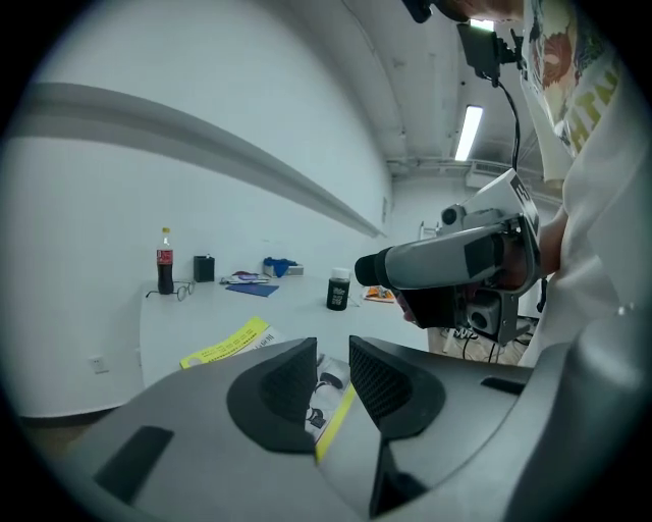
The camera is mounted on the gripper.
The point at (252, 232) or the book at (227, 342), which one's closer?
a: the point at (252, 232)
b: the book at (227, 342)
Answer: b
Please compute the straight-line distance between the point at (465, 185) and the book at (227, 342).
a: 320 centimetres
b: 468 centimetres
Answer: b
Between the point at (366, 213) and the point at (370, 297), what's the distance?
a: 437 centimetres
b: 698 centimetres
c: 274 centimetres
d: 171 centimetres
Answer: d
